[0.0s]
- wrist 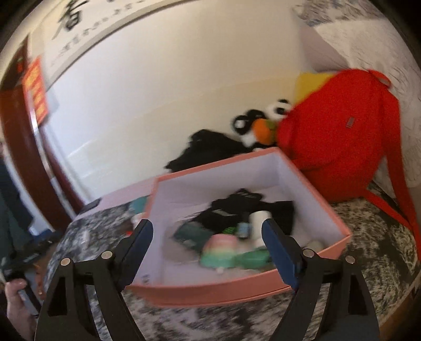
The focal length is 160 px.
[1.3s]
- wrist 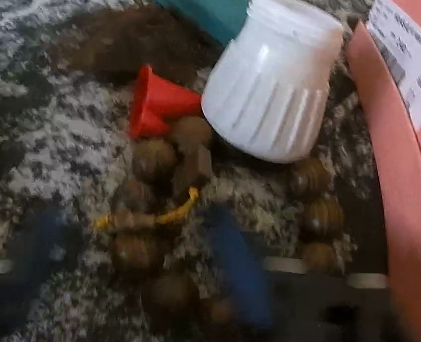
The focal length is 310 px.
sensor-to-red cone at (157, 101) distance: 133 millimetres
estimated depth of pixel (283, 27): 107 millimetres
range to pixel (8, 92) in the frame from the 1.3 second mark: 147 millimetres
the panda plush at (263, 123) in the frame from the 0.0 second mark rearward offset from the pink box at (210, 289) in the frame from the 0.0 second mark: 396 millimetres
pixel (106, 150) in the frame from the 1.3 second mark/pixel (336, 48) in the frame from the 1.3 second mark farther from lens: pixel (106, 150) in the frame from the 1.3 second mark
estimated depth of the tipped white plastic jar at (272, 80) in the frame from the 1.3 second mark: 115 millimetres
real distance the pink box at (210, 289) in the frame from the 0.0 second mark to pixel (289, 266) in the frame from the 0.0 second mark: 152 millimetres
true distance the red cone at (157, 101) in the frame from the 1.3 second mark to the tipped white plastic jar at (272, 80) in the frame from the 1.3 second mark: 52 millimetres
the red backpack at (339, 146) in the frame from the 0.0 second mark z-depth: 315 millimetres
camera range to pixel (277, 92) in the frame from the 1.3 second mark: 114 millimetres
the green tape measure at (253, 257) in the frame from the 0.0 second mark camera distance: 269 millimetres
